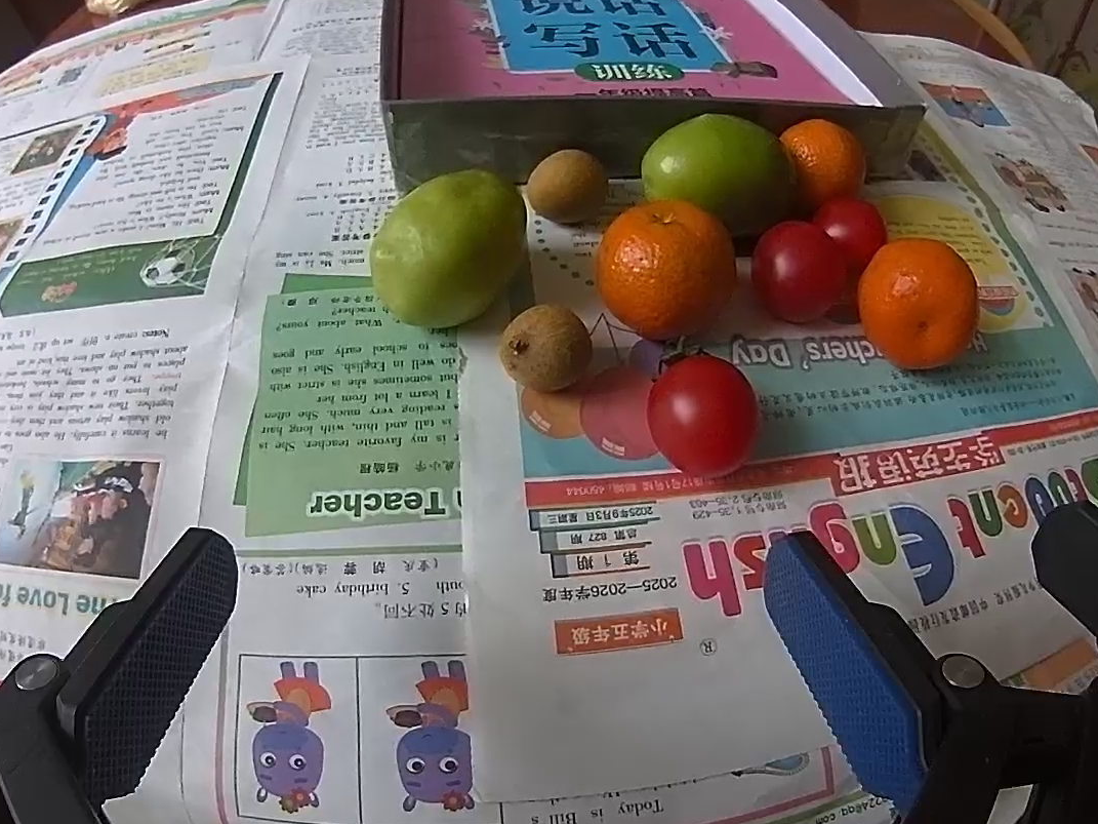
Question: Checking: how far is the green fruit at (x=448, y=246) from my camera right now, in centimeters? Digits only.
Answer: 16.6

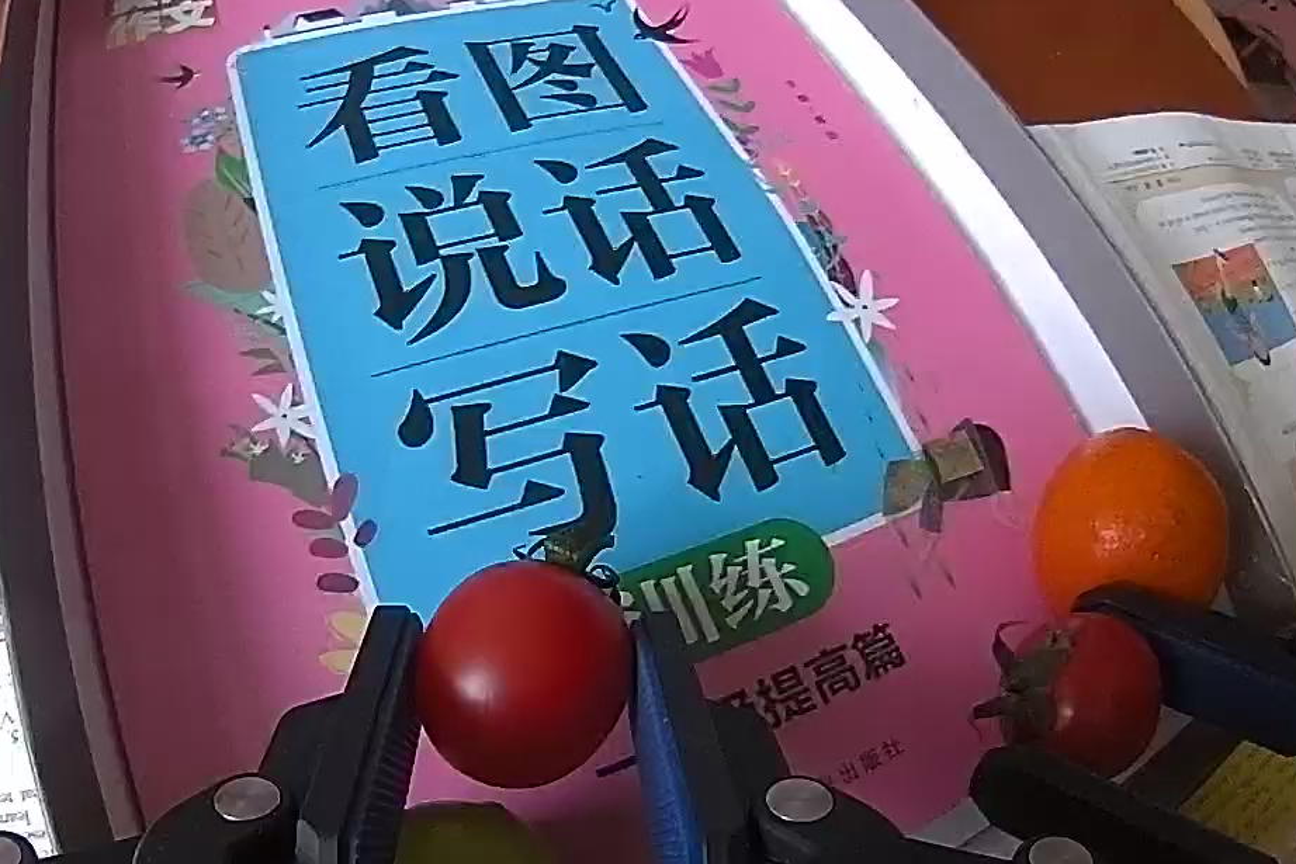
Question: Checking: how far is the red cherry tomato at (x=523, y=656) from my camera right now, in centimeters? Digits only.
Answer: 10.4

